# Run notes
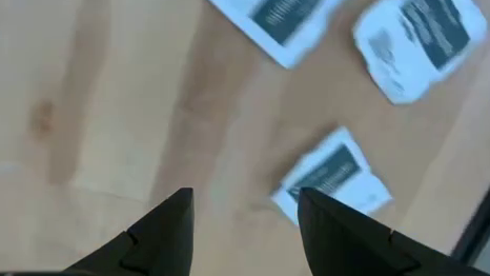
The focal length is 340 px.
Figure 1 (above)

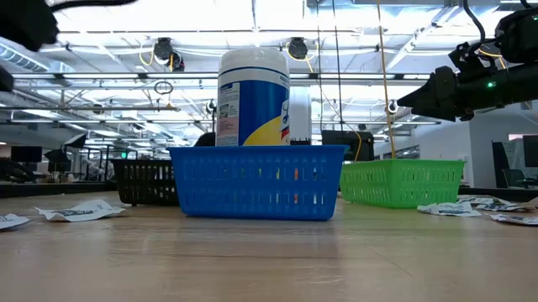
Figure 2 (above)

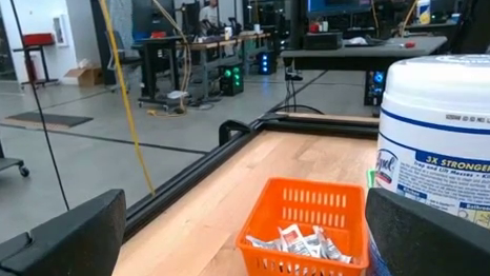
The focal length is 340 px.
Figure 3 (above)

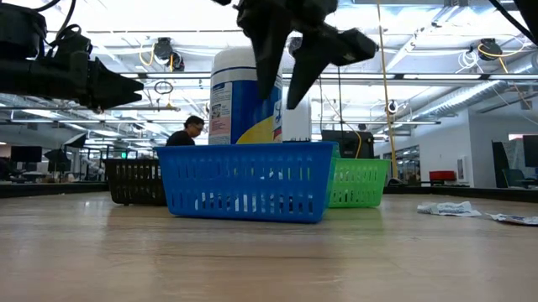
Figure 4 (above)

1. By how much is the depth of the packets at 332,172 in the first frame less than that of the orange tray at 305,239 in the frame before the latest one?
191 millimetres
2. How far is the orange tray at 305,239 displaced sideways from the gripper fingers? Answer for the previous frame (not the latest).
Right 88 millimetres
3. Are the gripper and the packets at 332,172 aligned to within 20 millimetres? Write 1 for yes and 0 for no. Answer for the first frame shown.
0
